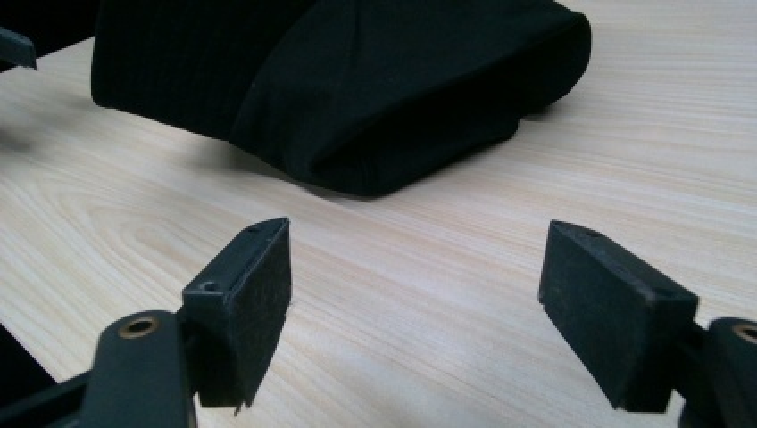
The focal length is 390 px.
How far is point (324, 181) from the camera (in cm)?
20.7
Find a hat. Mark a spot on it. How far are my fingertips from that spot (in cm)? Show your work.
Where the fingertips would meet: pixel (408, 236), depth ≈ 11.2 cm
Hat: pixel (357, 88), depth ≈ 18.0 cm
Forward = object depth - fingertip depth = 18.0 - 11.2 = 6.8 cm
Right of the fingertips ≈ -1.8 cm
Down from the fingertips ≈ -6.5 cm
Total distance = √(forward² + right² + down²) = √(6.8² + (-1.8)² + (-6.5)²) = 9.6 cm
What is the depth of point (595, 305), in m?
0.078
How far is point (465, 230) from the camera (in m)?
0.183
